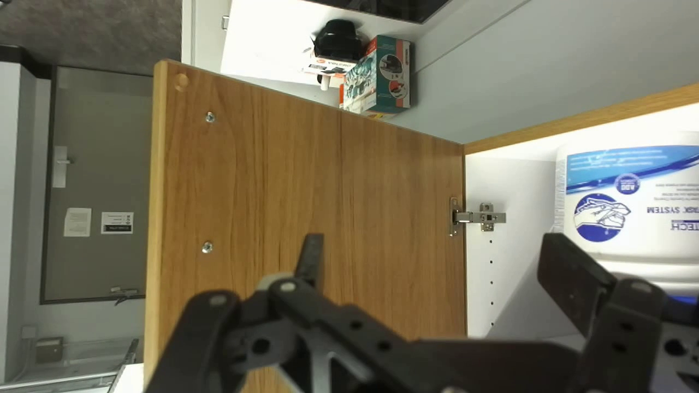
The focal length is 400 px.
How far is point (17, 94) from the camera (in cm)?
365.7
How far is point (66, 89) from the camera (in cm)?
400.7
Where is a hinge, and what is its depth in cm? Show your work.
Position in the image: (484, 217)
Edges: (449, 216), (505, 216)
Size in the image = 505 - 449 = 56 px
True size ≈ 7.6 cm
Depth = focal length · true size / size in the image = 400 · 7.6 / 56 = 54.3 cm
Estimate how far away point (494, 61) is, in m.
1.06
